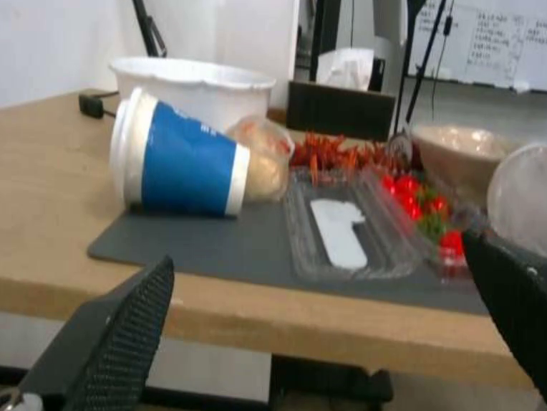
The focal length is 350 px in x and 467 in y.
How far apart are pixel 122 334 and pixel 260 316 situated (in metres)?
0.151

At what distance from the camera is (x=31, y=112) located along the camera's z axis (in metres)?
0.619

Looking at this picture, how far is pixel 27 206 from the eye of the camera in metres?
0.328

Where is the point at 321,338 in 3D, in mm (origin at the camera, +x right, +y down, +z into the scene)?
(32, 67, 229)

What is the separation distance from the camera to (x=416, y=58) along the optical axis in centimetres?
247.3

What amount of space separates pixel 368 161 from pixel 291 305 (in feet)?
1.006

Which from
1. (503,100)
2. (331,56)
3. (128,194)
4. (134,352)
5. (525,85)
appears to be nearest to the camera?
(134,352)

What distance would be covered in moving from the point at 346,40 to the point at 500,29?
106.5 cm

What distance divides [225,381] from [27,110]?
741mm

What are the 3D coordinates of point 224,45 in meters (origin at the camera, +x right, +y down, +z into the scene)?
(-0.108, -0.266, 0.792)

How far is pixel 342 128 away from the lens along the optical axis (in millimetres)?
737

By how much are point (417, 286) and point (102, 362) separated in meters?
0.254

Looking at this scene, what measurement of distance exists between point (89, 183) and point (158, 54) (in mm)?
355

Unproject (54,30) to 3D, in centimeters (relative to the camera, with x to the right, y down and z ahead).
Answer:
(-50.3, -30.1, 82.6)

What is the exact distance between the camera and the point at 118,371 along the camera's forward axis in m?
0.084

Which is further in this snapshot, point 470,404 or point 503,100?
point 503,100

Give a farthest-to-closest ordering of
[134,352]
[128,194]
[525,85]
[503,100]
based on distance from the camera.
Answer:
[503,100] → [525,85] → [128,194] → [134,352]

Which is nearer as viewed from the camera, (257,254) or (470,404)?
(257,254)

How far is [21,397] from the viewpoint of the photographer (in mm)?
67

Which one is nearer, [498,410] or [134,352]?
[134,352]

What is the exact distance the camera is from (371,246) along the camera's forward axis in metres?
0.318

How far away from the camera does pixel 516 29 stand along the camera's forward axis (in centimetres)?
238.9

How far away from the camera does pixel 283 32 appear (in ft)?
2.514
